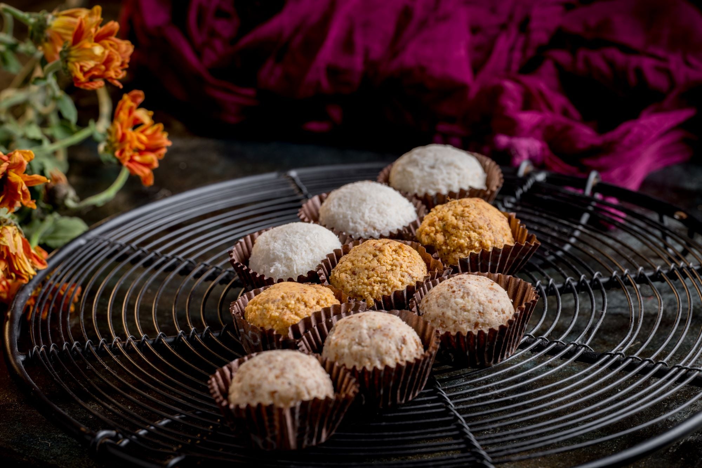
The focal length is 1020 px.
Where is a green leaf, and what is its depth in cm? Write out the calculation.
Position in the image: (61, 231)
Endpoints: (38, 242), (84, 221)
Span in pixels = √((84 − 38)² + (242 − 221)²) = 51 px
True span ≈ 2.1 cm
Distance = focal length × true span / span in pixels = 1020 × 2.1 / 51 = 42.0 cm
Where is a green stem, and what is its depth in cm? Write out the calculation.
Position in the image: (102, 195)
Endpoints: (68, 207), (128, 177)
Span in pixels = √((128 − 68)² + (207 − 177)²) = 67 px
True span ≈ 2.9 cm
Distance = focal length × true span / span in pixels = 1020 × 2.9 / 67 = 44.1 cm
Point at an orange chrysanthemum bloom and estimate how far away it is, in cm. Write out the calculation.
Position in the image: (137, 138)
Endpoints: (125, 94), (148, 185)
Span in pixels = √((148 − 125)² + (185 − 94)²) = 94 px
True span ≈ 3.8 cm
Distance = focal length × true span / span in pixels = 1020 × 3.8 / 94 = 41.2 cm
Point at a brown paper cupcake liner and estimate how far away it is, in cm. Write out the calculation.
Position in the image: (286, 419)
Endpoints: (220, 410), (348, 407)
Span in pixels = √((348 − 220)² + (410 − 407)²) = 128 px
True span ≈ 3.8 cm
Distance = focal length × true span / span in pixels = 1020 × 3.8 / 128 = 30.3 cm
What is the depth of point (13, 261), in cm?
35.4
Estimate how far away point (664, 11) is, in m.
0.52
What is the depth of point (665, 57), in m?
0.51
